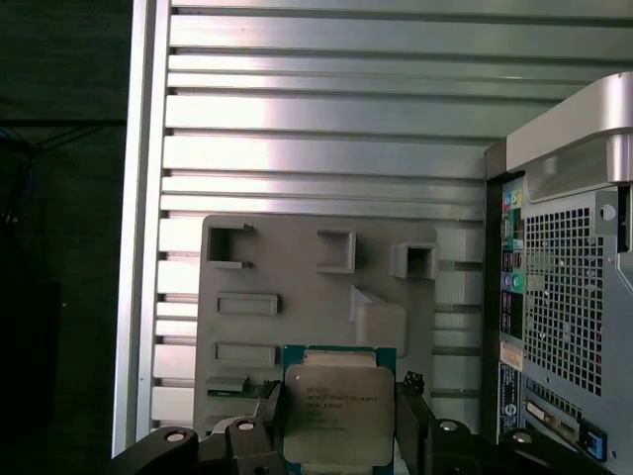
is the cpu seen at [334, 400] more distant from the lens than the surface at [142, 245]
nope
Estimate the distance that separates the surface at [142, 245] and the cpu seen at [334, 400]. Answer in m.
About 0.292 metres.
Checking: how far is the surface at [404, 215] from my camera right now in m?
Approximately 0.369 metres.
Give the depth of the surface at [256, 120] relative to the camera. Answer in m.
About 0.374 metres.
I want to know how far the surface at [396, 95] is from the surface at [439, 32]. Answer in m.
I'd say 0.075 metres.
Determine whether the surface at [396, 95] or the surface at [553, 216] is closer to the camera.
The surface at [553, 216].
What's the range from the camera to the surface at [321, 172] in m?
It's 0.372 metres away.
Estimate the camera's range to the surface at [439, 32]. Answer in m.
That's 0.372 metres.
